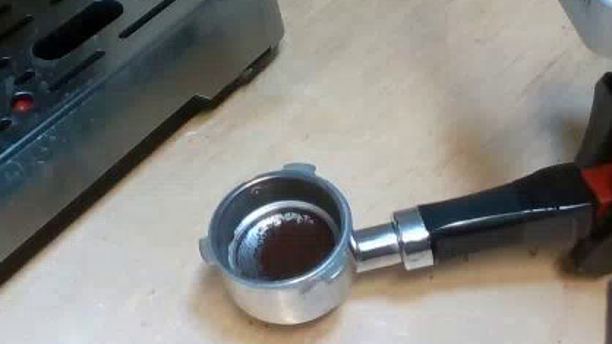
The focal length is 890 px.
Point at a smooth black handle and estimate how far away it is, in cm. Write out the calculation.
Location: (546, 204)
Edges: (431, 243), (591, 195)
Size in pixels = √((591 - 431)² + (243 - 195)²) = 167 px
True size ≈ 6.9 cm
Depth = focal length × true size / size in pixels = 890 × 6.9 / 167 = 36.8 cm
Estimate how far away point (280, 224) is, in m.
0.394
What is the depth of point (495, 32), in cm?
53.9
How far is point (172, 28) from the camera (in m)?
0.446
